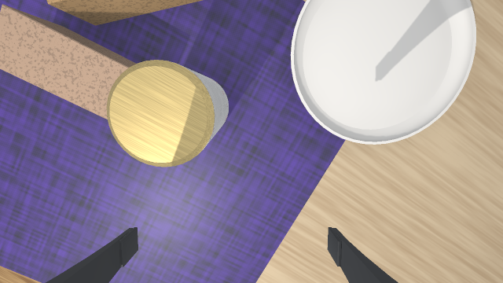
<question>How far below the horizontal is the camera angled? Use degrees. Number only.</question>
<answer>79</answer>
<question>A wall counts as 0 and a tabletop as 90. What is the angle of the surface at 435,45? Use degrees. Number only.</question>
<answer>90</answer>
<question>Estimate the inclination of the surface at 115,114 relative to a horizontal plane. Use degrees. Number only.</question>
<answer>0</answer>
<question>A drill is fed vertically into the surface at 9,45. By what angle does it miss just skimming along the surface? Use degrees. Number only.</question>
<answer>90</answer>
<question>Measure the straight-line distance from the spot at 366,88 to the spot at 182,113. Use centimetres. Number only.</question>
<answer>21</answer>
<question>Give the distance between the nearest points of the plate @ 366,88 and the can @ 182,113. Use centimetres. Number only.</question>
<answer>7</answer>
